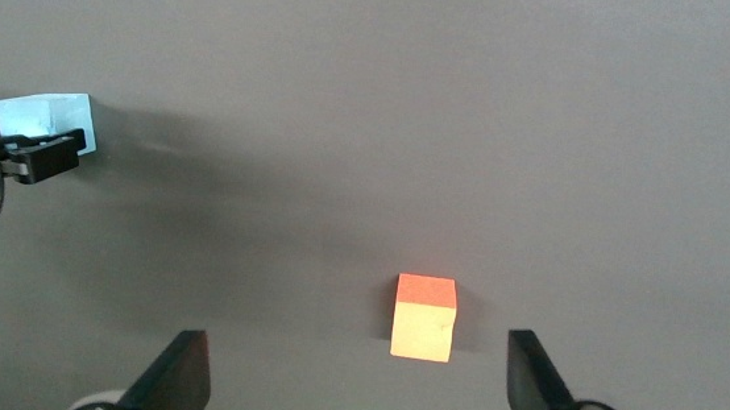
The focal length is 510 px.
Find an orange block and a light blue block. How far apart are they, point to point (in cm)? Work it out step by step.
Orange block: at (426, 298), depth ≈ 51.2 cm
Light blue block: at (45, 114), depth ≈ 48.3 cm
Gap in the image plane ≈ 40.9 cm
Depth gap = 51.2 − 48.3 = 2.9 cm
Total distance = √(gap in the image plane² + depth gap²) = √(40.9² + 2.9²) = 41.0 cm
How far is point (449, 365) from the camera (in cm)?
58.2
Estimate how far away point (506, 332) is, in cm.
56.6
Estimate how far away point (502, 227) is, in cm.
53.5
